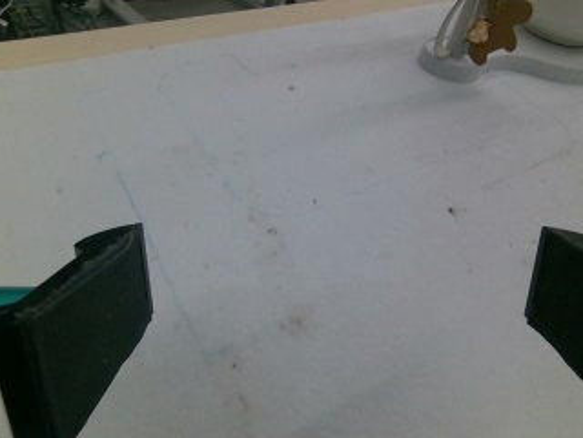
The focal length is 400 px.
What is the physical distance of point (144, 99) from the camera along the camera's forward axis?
28.5 cm

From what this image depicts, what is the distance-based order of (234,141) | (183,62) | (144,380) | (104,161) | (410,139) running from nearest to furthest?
(144,380) → (104,161) → (234,141) → (410,139) → (183,62)

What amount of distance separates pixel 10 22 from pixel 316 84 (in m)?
1.415

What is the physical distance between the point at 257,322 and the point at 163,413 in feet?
0.177

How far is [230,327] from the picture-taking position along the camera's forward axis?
184 millimetres

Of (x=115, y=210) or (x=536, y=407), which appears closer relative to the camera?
(x=536, y=407)

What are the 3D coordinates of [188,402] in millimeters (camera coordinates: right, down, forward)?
(-42, 75, 162)

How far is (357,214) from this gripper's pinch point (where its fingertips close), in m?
0.127

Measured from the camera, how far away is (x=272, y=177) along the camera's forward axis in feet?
0.815

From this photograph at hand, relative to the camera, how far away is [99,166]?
238mm

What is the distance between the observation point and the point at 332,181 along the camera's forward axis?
252 millimetres

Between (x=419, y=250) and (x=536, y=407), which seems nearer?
(x=536, y=407)

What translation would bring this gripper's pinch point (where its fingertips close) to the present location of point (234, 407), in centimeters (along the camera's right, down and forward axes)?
(-3.5, 7.0, 4.9)

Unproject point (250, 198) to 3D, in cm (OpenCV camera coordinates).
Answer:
(-2.4, -1.2, 23.6)

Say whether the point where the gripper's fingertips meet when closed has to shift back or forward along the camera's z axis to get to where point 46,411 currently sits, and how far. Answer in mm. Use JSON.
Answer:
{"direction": "back", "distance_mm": 56}

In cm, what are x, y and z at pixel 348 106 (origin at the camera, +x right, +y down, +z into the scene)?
(4.5, -8.7, 30.7)

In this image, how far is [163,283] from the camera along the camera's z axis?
0.194 meters

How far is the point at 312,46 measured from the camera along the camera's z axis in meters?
0.362

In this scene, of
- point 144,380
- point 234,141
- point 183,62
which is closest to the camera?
point 144,380

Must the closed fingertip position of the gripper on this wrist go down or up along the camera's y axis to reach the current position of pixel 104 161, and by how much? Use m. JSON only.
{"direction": "up", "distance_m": 0.042}

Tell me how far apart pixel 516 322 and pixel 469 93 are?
217mm

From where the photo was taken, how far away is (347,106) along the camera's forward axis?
307 mm

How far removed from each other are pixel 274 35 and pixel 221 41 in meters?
0.051

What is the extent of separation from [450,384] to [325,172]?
0.141 m

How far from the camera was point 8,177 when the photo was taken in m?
0.225

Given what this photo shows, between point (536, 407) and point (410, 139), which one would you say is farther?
point (410, 139)

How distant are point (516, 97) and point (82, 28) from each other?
1658mm
